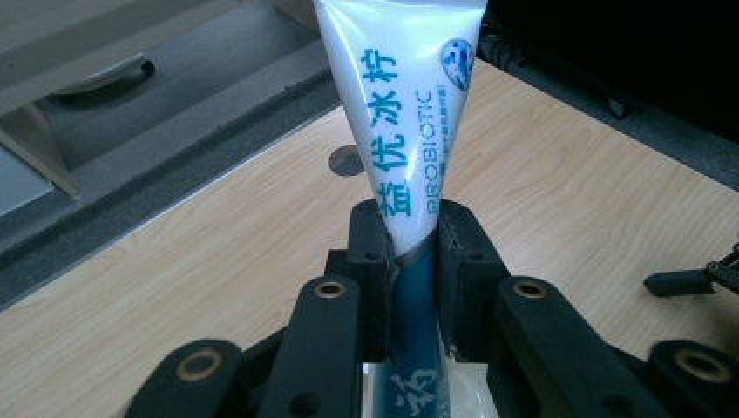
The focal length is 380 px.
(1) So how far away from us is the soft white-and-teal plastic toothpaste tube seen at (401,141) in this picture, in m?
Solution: 0.088
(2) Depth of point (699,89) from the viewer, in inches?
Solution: 39.2
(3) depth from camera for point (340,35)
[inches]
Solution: 3.3
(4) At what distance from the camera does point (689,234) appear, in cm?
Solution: 34.5
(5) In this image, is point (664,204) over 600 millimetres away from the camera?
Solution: no
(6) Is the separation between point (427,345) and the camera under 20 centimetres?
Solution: yes
